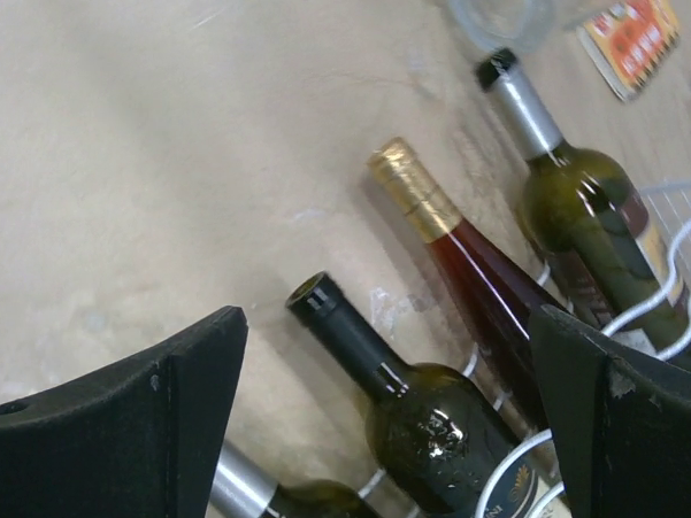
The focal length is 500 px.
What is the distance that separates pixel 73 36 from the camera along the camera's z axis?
10.46 inches

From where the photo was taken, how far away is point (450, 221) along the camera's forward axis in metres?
0.297

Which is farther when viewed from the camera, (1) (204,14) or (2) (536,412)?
(2) (536,412)

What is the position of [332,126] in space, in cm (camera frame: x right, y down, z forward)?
(-0.7, -8.4, 31.8)

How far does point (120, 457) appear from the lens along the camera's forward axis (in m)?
0.083

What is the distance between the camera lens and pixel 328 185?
0.317 metres

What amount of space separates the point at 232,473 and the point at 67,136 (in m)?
0.187

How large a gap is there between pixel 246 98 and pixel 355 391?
19.3cm

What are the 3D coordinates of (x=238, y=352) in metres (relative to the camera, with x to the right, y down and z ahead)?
(-0.030, 0.026, 0.143)

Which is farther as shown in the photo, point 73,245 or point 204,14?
point 204,14

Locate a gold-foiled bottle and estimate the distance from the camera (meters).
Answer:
[471,268], 0.303 meters

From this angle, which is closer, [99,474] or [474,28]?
[99,474]

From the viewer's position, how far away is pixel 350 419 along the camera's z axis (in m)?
0.323

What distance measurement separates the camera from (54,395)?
0.280 ft

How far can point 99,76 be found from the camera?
0.887 ft

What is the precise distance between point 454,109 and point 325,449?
248 millimetres

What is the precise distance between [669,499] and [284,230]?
25.7 centimetres

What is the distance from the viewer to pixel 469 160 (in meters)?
0.358

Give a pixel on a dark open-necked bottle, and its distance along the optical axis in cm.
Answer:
(413, 406), 27.4 cm
